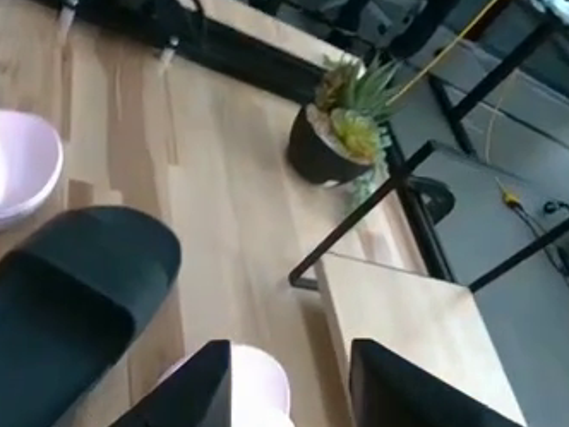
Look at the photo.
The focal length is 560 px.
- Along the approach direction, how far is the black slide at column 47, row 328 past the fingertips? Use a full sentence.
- Measured along the approach axis, the fingertips are short of the black slide at column 47, row 328 by 0.20 metres.
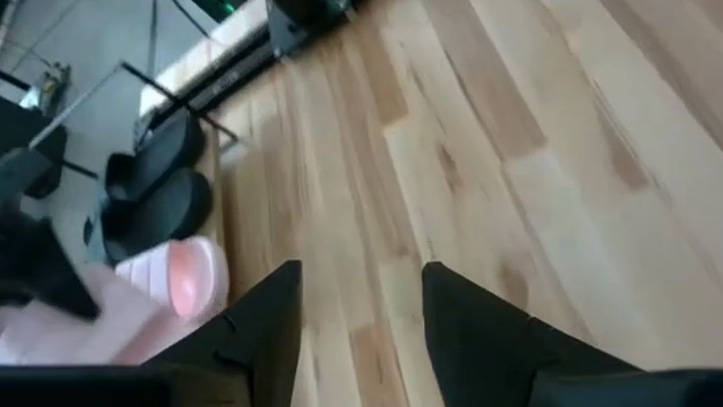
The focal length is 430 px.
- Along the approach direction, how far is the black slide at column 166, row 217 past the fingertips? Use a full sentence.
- Measured along the approach axis, the fingertips are short of the black slide at column 166, row 217 by 0.37 metres.
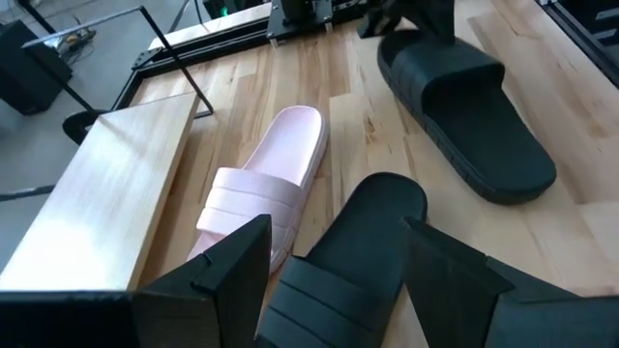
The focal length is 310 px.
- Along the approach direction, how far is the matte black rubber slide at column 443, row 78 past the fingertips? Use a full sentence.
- Measured along the approach axis, the fingertips are short of the matte black rubber slide at column 443, row 78 by 0.25 metres.
